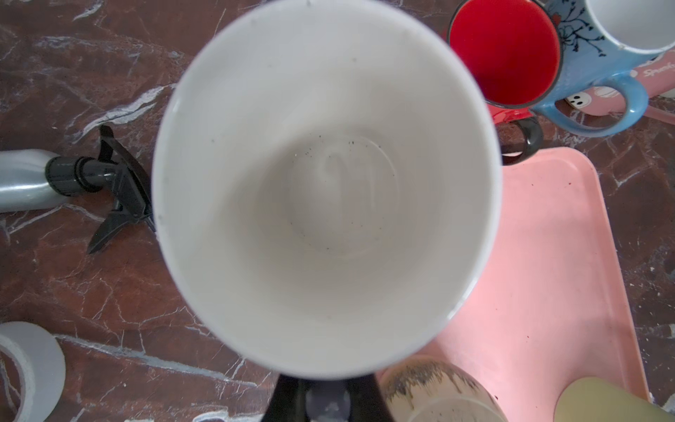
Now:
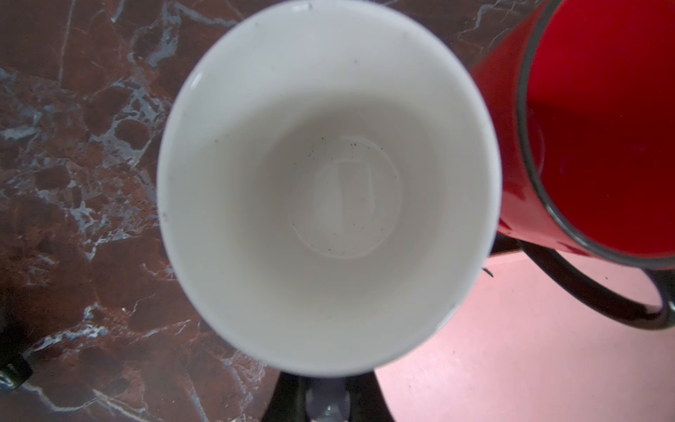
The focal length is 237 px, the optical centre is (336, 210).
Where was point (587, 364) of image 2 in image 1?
[526, 242]
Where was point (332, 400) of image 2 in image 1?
on the gripper
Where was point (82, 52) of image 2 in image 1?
hidden
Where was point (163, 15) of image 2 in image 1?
hidden
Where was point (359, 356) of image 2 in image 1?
on the gripper
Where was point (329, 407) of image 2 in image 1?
on the gripper
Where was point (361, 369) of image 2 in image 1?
on the gripper
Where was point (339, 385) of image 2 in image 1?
on the gripper
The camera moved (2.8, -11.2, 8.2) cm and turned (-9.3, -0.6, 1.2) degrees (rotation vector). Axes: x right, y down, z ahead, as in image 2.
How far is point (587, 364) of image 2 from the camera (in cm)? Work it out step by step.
Match in image 1: (526, 242)
Lens distortion: small, but non-square pixels can throw off triangulation
Depth ≈ 16.1 cm
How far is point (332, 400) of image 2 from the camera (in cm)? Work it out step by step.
Match in image 1: it moves with the camera, so can't triangulate
Depth ≈ 6.3 cm
